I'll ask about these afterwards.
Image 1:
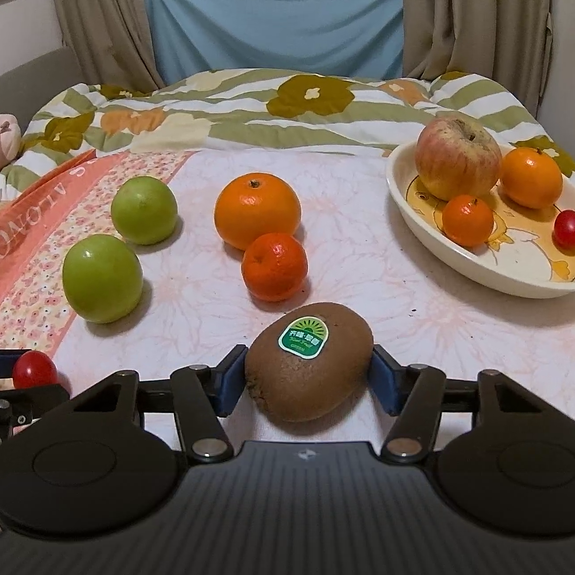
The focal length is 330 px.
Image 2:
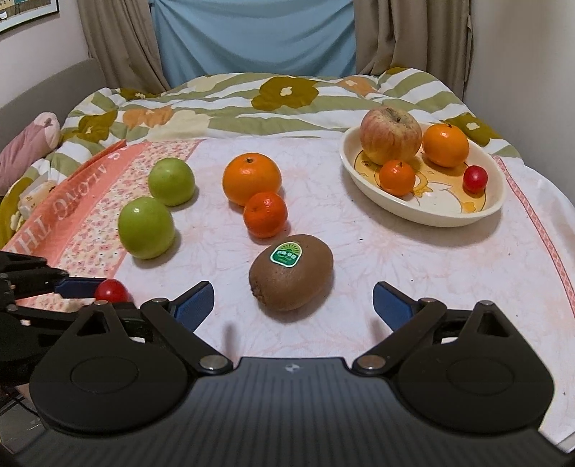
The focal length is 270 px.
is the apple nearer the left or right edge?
Right.
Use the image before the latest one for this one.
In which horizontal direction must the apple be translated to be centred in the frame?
Left.
